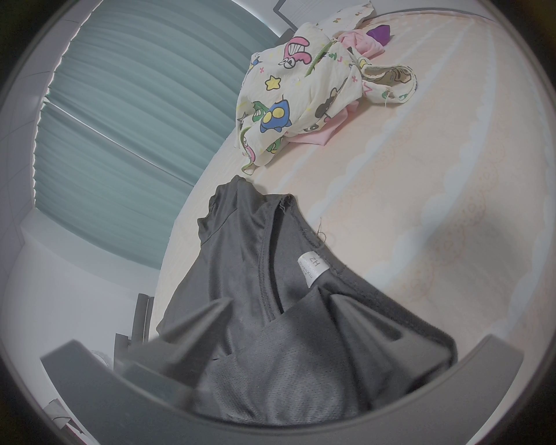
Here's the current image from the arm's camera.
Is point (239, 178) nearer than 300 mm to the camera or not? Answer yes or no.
Yes.
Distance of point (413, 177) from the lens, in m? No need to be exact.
About 0.08 m.
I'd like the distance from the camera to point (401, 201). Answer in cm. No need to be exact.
About 8 cm.
